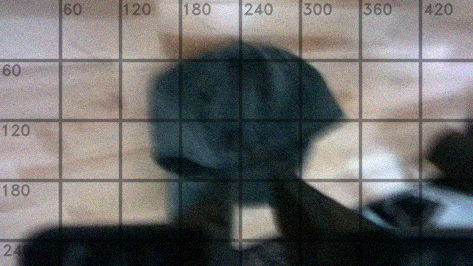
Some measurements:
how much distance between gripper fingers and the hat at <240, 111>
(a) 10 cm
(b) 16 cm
(b)
